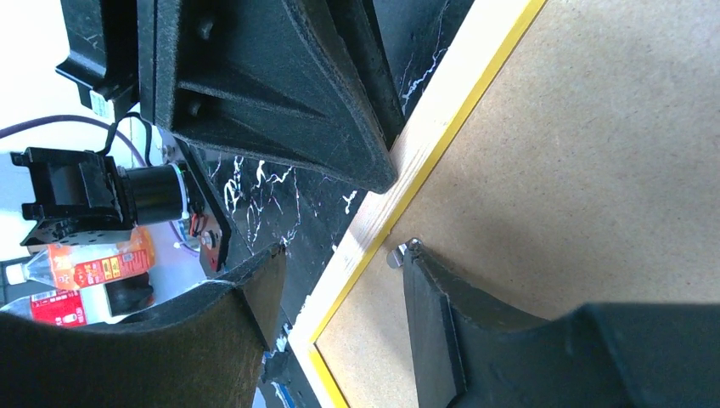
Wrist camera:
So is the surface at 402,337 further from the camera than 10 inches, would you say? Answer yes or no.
no
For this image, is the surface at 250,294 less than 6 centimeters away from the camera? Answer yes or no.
no
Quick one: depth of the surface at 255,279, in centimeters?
10.2 centimeters, roughly.
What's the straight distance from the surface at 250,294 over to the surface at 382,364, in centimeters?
That's roughly 11.1 centimeters.
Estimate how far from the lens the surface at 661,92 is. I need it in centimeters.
The camera is 8.5 centimeters from the surface at 661,92.
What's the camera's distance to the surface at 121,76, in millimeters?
Looks like 103 millimeters.
